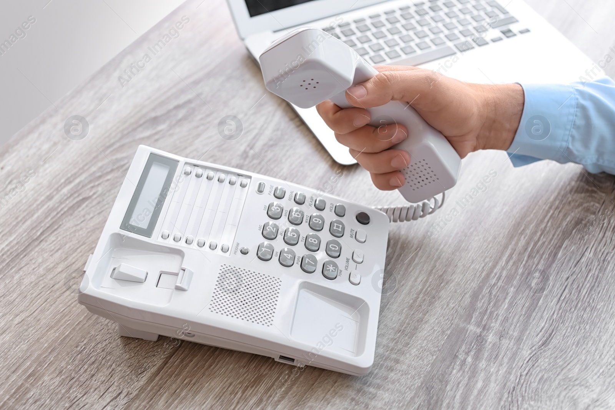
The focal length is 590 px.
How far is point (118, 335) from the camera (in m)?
0.502
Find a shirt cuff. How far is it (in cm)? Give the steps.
Location: (544, 124)
Opposite edges: (526, 164), (559, 84)
Span in pixels = sqrt((559 - 526)**2 + (164 - 84)**2) = 87 px
Actual span ~ 8.8 cm
Distance = focal length * actual span / span in pixels = 590 * 8.8 / 87 = 59.7 cm
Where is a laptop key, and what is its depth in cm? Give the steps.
Location: (427, 56)
Opposite edges: (395, 62), (454, 50)
Span in pixels = sqrt((454 - 395)**2 + (62 - 50)**2) = 60 px
Actual span ~ 6.9 cm
Distance = focal length * actual span / span in pixels = 590 * 6.9 / 60 = 67.8 cm
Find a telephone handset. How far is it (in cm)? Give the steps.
Location: (331, 77)
Opposite edges: (277, 40), (456, 181)
Span in pixels = sqrt((456 - 277)**2 + (181 - 40)**2) = 228 px
Actual span ~ 19.1 cm
Distance = focal length * actual span / span in pixels = 590 * 19.1 / 228 = 49.4 cm
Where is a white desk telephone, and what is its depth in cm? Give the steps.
Location: (250, 256)
Opposite edges: (87, 262), (438, 207)
Span in pixels = sqrt((438 - 87)**2 + (262 - 207)**2) = 355 px
Actual span ~ 30.0 cm
Distance = focal length * actual span / span in pixels = 590 * 30.0 / 355 = 49.9 cm
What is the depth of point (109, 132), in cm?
62.9
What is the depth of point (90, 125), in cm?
63.3
